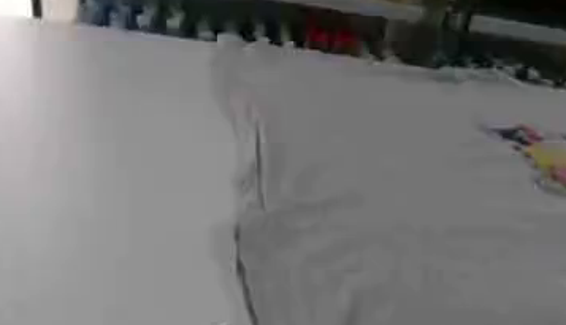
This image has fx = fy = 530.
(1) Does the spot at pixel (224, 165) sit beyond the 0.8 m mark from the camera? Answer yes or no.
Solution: no
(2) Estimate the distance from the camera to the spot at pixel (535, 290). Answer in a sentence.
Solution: The distance from the camera to the spot at pixel (535, 290) comes out to 0.305 m.
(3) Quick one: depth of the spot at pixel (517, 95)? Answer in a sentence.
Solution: The range from the camera to the spot at pixel (517, 95) is 0.637 m.
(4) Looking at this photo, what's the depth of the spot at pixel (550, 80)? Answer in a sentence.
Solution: Seen from the camera, the spot at pixel (550, 80) lies at a depth of 1.544 m.
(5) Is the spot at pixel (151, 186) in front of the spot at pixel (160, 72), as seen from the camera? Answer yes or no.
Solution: yes
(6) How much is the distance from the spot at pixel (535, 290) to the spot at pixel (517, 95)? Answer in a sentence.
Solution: Between the spot at pixel (535, 290) and the spot at pixel (517, 95), the distance is 0.391 m.
